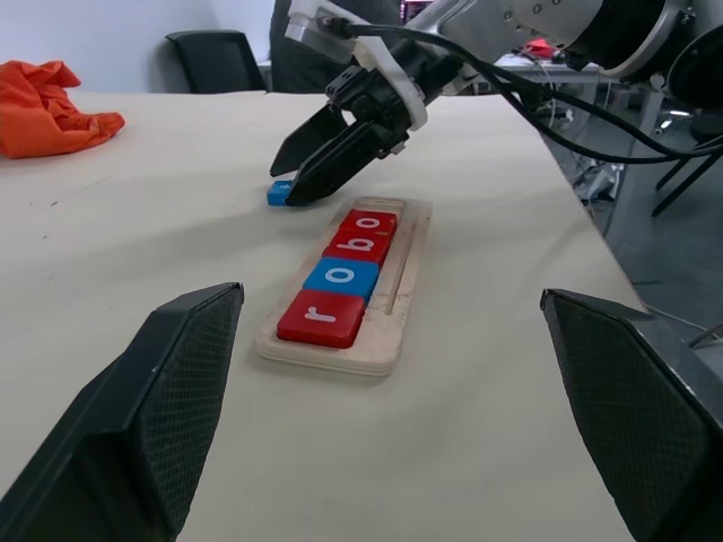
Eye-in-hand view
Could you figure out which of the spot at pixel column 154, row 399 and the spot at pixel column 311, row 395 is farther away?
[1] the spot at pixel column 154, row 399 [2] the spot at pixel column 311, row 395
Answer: 2
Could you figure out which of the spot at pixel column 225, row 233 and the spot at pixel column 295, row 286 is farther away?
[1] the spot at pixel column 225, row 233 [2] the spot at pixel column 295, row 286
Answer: 1
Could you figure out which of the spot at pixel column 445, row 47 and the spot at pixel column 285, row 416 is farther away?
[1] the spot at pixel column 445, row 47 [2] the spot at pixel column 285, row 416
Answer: 1
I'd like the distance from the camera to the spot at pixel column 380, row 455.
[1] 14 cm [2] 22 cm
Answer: 1
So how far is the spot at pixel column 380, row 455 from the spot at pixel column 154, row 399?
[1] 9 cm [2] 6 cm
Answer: 1
